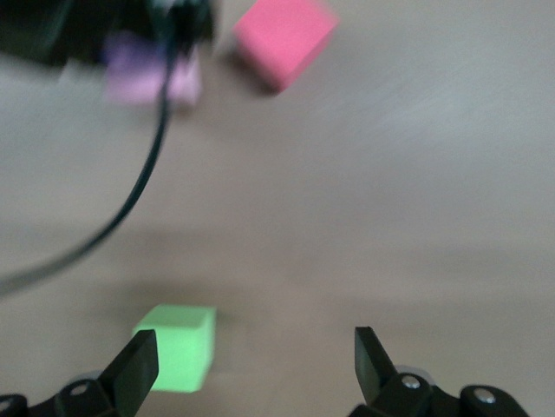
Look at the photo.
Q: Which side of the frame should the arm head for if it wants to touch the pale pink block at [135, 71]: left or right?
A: Left
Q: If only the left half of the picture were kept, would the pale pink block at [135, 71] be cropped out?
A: No
